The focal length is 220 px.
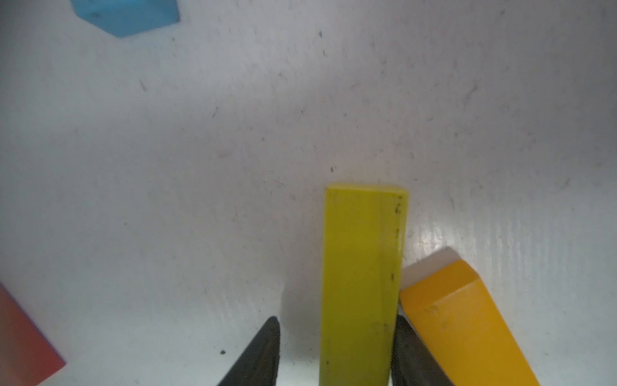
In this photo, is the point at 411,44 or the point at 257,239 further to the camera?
the point at 257,239

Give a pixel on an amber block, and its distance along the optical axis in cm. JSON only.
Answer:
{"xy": [460, 317], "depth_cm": 7.6}

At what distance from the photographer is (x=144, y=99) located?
8.9cm

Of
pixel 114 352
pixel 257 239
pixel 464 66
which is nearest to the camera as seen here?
pixel 464 66

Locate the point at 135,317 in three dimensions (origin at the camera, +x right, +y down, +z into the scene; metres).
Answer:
(-0.094, 0.056, 0.109)

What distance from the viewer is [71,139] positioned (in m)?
0.096

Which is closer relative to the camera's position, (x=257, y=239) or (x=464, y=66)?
(x=464, y=66)

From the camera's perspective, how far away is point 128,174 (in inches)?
3.78

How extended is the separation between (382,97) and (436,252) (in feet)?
0.192

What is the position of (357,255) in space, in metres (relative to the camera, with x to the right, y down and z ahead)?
(0.012, 0.017, 0.071)

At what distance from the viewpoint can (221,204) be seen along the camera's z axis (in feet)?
0.306

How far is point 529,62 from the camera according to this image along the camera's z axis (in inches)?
2.78

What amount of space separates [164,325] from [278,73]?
0.407ft

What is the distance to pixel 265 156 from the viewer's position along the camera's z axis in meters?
0.087

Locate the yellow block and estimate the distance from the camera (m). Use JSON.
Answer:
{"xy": [362, 267], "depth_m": 0.071}

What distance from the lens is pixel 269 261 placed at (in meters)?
0.096

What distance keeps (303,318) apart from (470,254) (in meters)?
0.074

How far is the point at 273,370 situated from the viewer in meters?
0.080

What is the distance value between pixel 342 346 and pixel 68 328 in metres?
0.149
